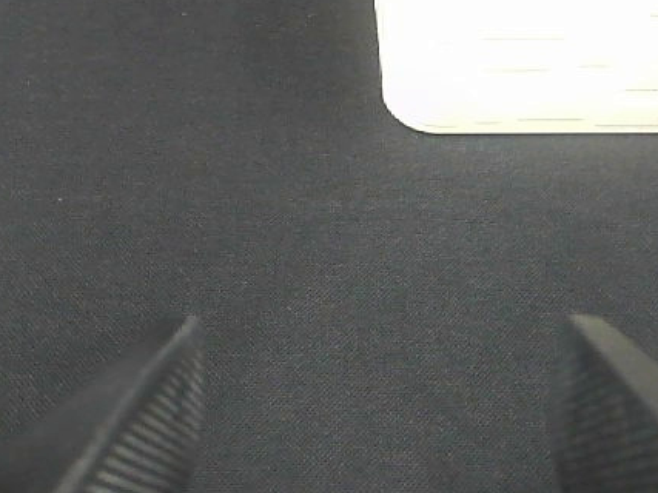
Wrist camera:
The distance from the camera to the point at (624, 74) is 39.8 cm.
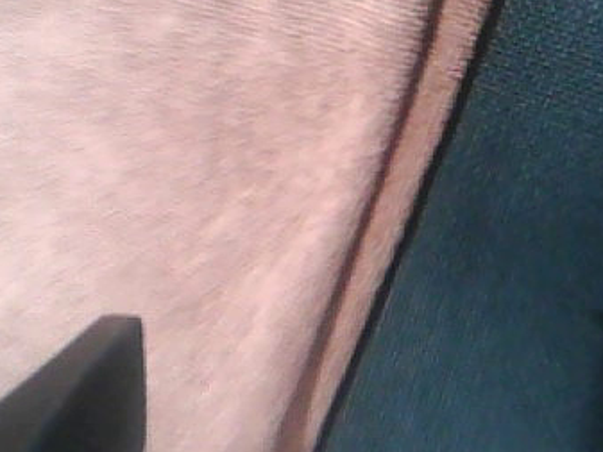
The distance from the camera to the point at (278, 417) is 19.6 cm.
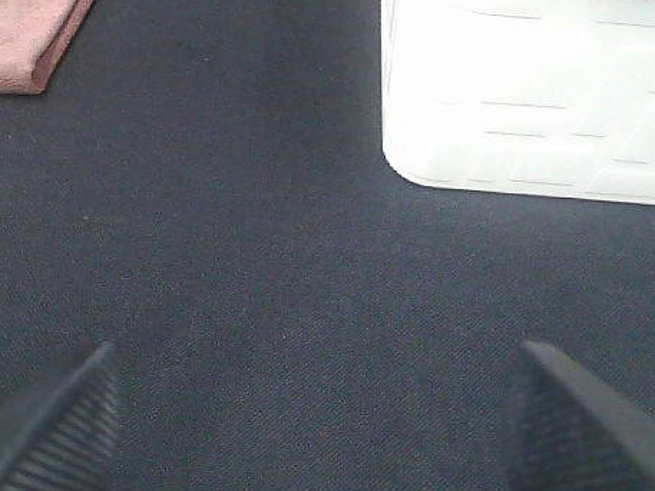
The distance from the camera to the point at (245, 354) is 38.2 cm.
